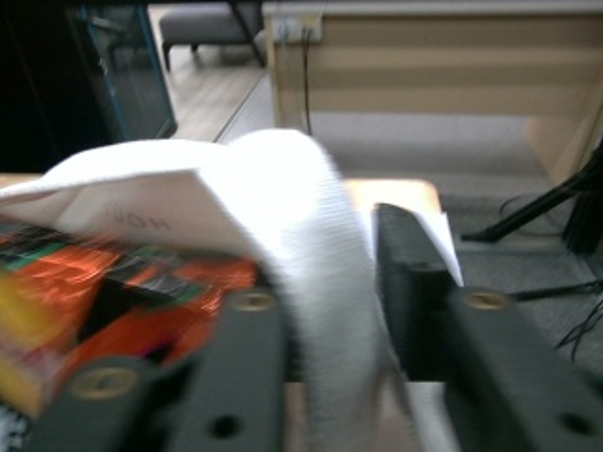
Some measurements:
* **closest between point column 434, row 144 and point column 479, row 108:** Point column 479, row 108
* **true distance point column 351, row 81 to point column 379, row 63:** 0.12 meters
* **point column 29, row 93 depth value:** 1.32 meters
